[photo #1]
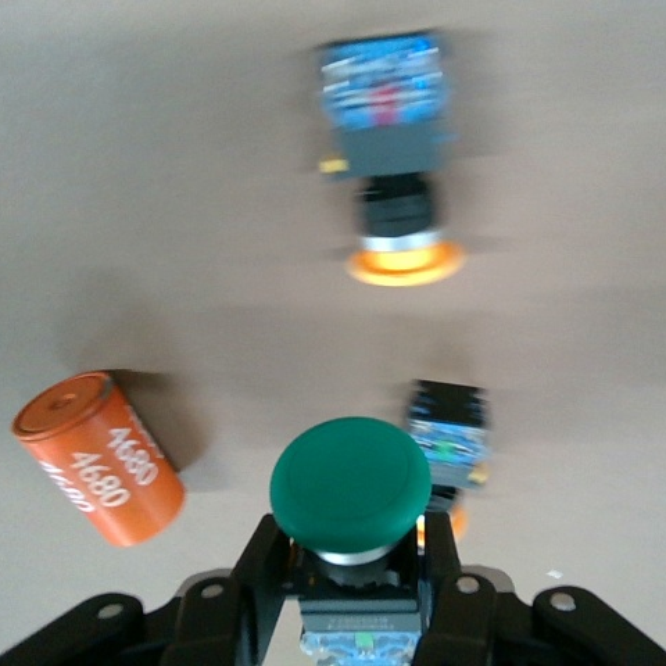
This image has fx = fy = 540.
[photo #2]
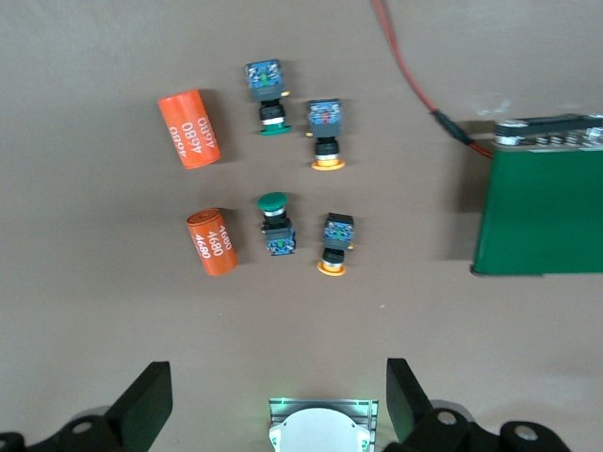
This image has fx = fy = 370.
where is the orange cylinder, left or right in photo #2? left
